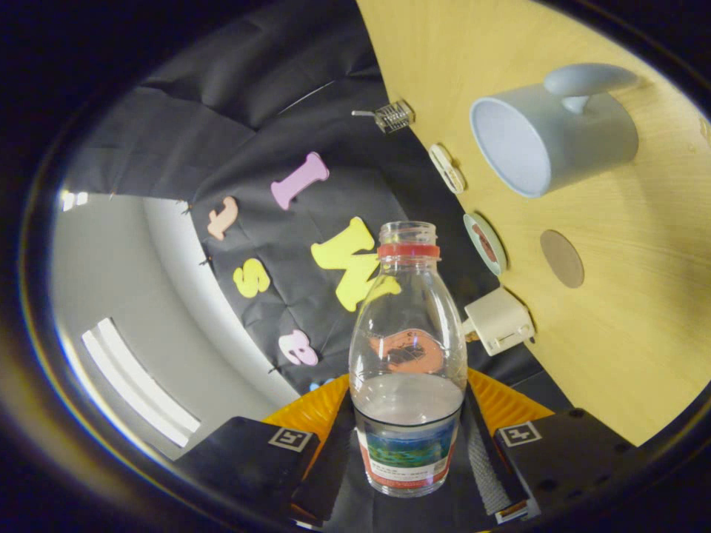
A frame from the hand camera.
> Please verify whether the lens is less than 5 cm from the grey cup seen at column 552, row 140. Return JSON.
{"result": false}
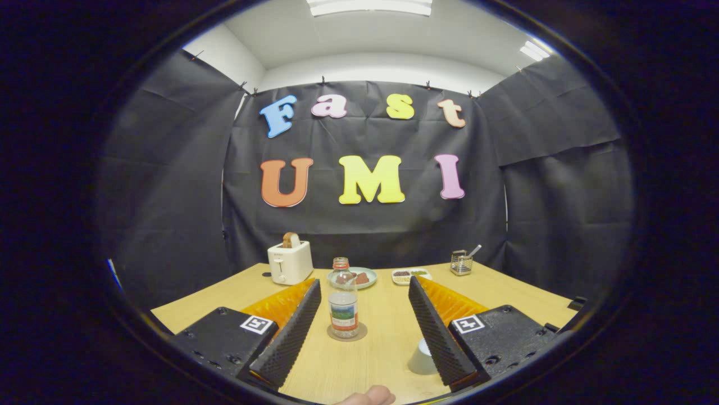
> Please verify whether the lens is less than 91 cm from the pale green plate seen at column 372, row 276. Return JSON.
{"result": true}
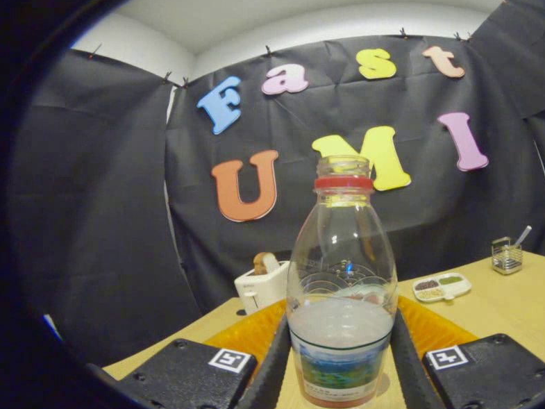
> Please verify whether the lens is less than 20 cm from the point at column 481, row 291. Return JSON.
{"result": false}
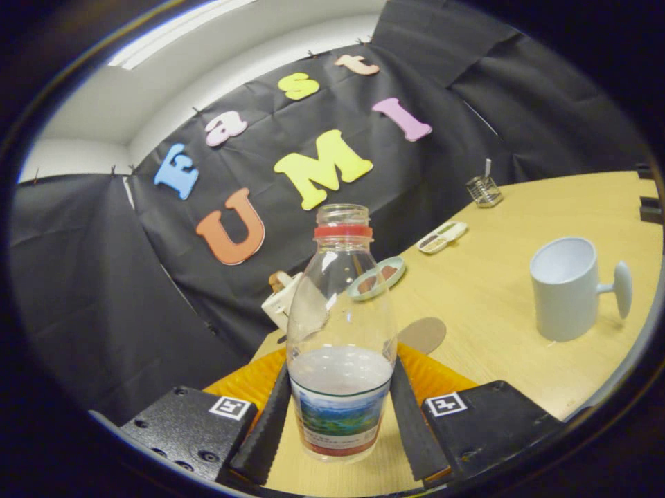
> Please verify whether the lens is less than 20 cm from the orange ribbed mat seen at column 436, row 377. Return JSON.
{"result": true}
